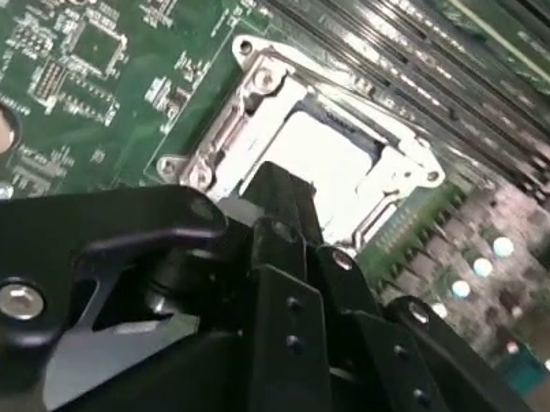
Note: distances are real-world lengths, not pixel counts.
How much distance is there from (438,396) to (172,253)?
5.5 cm

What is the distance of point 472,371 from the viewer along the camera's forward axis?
0.108 meters

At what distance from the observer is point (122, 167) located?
0.717 ft

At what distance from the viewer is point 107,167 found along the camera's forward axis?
218 millimetres

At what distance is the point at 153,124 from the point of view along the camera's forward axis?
21.2 cm

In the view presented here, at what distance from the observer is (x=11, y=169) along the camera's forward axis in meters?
0.215

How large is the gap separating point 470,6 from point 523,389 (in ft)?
0.618

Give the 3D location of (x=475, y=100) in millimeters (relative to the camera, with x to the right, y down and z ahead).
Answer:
(78, -41, 218)

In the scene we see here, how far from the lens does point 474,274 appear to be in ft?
0.832

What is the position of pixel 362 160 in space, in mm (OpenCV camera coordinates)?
(34, -18, 219)

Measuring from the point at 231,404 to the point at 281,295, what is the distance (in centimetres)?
2.5

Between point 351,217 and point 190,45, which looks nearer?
point 190,45

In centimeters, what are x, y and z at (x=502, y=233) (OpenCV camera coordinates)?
(10.0, 1.2, 24.4)

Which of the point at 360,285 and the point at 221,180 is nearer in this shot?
the point at 360,285

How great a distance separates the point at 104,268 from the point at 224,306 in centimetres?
2.9

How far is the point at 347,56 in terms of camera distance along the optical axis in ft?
0.676

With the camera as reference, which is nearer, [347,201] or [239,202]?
[239,202]

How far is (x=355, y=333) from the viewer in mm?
100

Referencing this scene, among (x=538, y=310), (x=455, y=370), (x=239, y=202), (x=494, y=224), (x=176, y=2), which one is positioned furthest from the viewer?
(x=538, y=310)

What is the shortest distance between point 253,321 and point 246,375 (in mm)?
13

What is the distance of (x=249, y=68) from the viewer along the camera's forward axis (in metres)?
0.203

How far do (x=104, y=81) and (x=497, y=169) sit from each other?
162 mm

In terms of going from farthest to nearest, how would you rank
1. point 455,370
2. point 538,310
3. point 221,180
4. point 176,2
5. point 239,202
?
point 538,310 → point 221,180 → point 176,2 → point 239,202 → point 455,370
